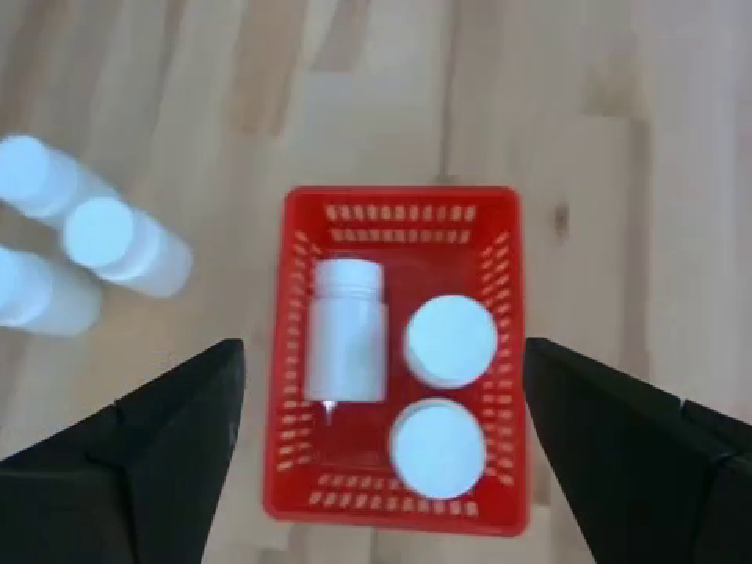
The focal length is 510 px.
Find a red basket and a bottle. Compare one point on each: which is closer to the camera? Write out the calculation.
Red basket: at (439, 234), depth ~ 28.1 cm
Bottle: at (116, 242), depth ~ 24.2 cm
Compare the depths: 24.2 < 28.1
Closer: bottle
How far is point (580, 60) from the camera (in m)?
0.313
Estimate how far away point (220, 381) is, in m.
0.087
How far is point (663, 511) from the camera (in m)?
0.069
